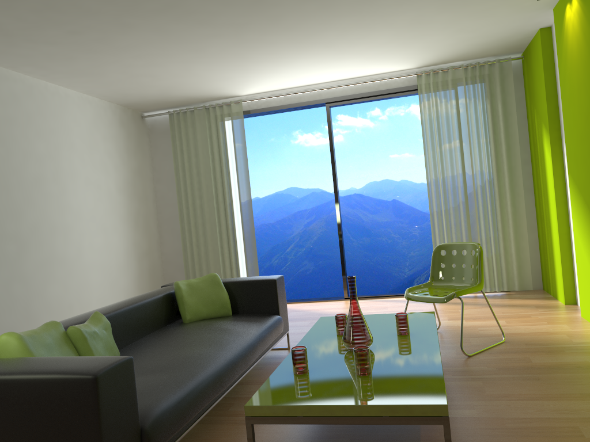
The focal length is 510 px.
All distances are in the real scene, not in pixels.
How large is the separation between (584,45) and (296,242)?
9.20m

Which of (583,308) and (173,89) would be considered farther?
(173,89)

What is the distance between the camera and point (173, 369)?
2670 millimetres

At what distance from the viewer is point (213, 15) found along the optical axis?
3774 millimetres

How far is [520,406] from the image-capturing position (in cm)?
266

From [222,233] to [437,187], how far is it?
2.68 meters

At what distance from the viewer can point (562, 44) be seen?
4.19 meters

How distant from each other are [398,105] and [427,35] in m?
7.51

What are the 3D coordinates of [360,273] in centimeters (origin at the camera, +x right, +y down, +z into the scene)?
(160, 126, 1238)

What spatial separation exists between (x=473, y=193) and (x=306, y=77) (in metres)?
2.28

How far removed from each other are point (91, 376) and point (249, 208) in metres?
4.64

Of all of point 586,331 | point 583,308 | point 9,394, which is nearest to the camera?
point 9,394

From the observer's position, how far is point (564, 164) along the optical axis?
15.7ft

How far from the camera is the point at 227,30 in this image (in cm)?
411

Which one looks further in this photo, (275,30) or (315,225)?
(315,225)

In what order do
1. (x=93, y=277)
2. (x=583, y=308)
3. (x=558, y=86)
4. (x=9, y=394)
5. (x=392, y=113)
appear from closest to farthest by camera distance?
1. (x=9, y=394)
2. (x=583, y=308)
3. (x=558, y=86)
4. (x=93, y=277)
5. (x=392, y=113)

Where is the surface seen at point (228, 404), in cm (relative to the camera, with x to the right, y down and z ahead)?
(-40, 112, 310)

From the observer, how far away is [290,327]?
199 inches

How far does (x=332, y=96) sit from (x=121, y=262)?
3.19 m

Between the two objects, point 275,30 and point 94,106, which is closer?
point 275,30

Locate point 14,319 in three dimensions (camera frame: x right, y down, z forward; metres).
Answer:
(-2.37, 0.84, 4.33)

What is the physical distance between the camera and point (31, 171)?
15.3 ft

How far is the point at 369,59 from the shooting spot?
17.4 ft
